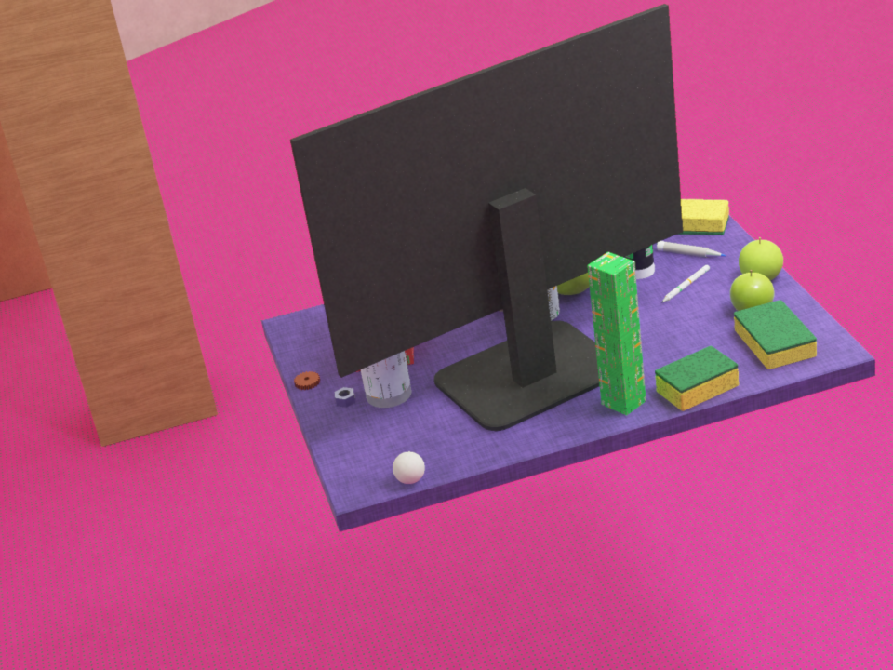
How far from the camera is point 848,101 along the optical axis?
4498 mm

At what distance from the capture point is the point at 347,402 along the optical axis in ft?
7.087

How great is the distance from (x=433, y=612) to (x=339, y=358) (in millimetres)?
1087

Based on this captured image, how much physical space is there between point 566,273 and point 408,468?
0.350m

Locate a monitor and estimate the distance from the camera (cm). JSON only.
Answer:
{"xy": [495, 209], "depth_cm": 199.3}

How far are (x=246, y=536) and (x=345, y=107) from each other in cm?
204.3

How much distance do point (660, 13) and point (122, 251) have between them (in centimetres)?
163.9

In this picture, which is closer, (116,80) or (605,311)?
(605,311)

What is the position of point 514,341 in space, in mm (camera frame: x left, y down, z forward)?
(-89, 9, 2093)

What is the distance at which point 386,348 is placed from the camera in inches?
79.49

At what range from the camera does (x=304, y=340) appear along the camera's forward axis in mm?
2323

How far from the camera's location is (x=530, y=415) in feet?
6.824

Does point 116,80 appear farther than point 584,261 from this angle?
Yes

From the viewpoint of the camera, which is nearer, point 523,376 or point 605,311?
point 605,311

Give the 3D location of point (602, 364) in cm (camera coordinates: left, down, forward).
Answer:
(-19.9, 3.7, 204.7)

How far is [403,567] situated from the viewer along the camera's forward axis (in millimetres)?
3076

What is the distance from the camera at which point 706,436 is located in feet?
10.798

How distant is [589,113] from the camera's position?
2.027 m
